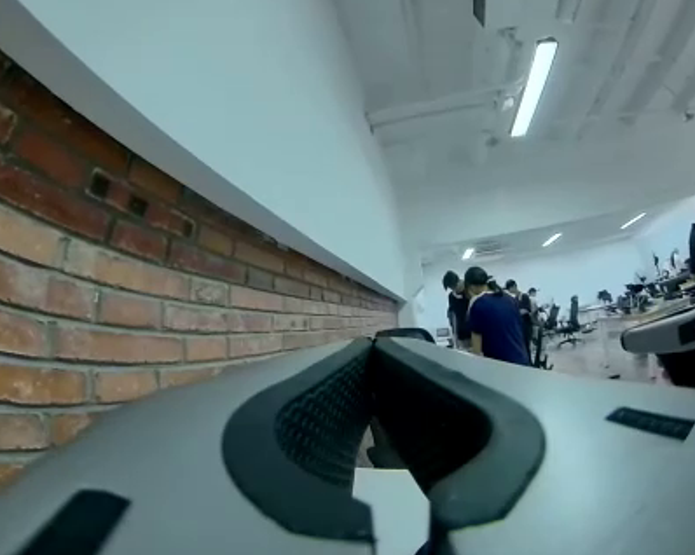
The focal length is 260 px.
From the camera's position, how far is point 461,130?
7.729 ft

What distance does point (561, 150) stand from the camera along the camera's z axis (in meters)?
2.717

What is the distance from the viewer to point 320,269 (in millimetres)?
1099

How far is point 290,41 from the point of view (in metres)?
0.618

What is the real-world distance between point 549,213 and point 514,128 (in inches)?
55.17

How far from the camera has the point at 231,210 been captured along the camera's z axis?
1.711 ft

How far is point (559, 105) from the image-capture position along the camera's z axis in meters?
2.092

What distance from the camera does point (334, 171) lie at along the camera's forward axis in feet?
3.152

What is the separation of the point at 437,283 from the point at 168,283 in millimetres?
4877

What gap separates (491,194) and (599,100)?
1.903 m

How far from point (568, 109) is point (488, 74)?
1.471 meters

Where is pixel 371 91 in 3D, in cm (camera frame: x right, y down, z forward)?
(19.0, -158.9, 189.4)

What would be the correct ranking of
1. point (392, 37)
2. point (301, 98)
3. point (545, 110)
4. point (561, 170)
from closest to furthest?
point (301, 98)
point (392, 37)
point (545, 110)
point (561, 170)

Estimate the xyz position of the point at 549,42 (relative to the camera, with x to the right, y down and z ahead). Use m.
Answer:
(1.398, -1.526, 1.040)

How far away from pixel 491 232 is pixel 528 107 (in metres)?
1.600

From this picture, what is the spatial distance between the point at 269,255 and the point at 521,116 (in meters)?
2.546

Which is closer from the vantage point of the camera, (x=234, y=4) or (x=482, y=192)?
(x=234, y=4)

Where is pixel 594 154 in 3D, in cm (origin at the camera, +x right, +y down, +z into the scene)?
(354.9, -155.3, 258.2)

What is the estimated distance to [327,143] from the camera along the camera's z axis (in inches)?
35.86

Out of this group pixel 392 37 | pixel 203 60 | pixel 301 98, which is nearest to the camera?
pixel 203 60

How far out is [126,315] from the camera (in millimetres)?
357

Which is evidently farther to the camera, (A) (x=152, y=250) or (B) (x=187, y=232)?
(B) (x=187, y=232)

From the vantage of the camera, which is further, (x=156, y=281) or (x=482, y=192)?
(x=482, y=192)
